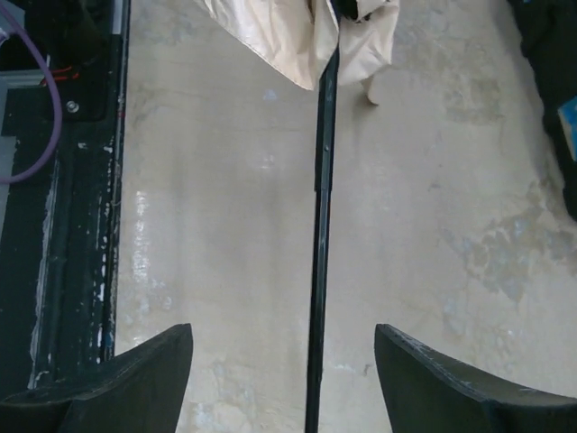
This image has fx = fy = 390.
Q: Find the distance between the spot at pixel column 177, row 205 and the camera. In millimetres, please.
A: It's 446 millimeters away.
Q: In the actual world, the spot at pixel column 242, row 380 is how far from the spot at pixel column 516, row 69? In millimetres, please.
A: Approximately 533 millimeters.
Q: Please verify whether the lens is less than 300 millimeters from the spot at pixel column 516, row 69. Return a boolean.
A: false
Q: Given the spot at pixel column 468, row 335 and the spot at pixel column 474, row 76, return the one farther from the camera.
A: The spot at pixel column 474, row 76, it's more distant.
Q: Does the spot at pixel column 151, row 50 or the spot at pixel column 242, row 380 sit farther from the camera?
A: The spot at pixel column 151, row 50 is farther.
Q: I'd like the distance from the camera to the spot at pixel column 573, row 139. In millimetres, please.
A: 415 millimeters.
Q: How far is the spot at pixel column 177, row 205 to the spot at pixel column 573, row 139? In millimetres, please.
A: About 439 millimeters apart.
